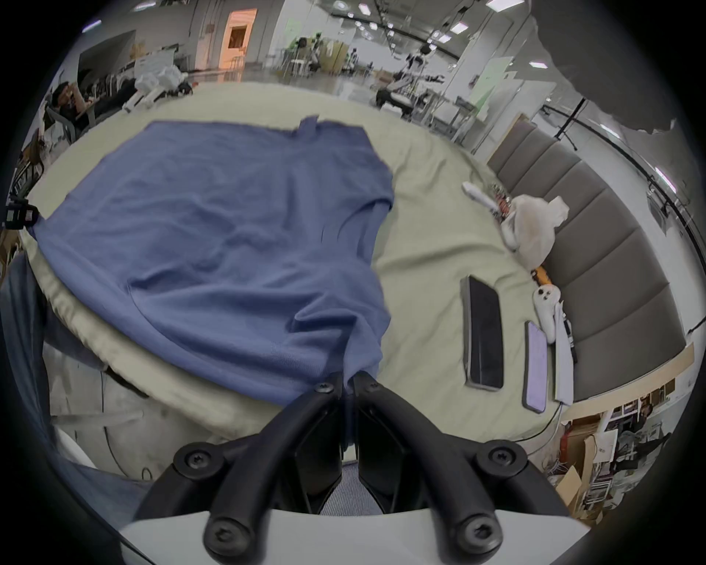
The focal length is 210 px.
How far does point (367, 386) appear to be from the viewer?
8.4cm

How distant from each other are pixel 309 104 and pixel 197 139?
0.449 meters

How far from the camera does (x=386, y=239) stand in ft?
0.906

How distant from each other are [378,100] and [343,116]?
353.2 centimetres

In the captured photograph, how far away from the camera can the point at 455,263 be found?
0.303 m

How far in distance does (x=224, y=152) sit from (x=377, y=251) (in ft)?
1.039

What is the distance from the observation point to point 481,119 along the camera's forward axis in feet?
7.314

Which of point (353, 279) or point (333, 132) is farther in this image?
point (333, 132)

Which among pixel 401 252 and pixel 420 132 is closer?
pixel 401 252

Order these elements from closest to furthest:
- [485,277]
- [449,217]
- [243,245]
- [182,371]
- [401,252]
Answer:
[182,371] → [243,245] → [401,252] → [485,277] → [449,217]

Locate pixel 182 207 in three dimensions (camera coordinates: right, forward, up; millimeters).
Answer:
(-215, 193, 95)

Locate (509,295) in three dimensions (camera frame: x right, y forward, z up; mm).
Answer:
(291, 320, -24)

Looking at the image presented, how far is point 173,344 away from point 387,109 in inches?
141.98

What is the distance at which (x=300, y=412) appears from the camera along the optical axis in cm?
6.6

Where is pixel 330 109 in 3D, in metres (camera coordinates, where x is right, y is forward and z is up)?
(-0.079, 0.544, 0.583)

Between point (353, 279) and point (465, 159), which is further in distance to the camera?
point (465, 159)

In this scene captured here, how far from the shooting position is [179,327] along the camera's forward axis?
0.400ft

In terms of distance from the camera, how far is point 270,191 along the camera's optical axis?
0.833 ft

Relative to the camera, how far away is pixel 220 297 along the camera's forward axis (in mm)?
147

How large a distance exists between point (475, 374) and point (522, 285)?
289mm

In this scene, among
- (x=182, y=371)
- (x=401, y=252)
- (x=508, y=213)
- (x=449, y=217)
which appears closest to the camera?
(x=182, y=371)

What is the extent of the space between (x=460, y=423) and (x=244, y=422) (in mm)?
216

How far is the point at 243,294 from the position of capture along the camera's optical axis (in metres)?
0.153
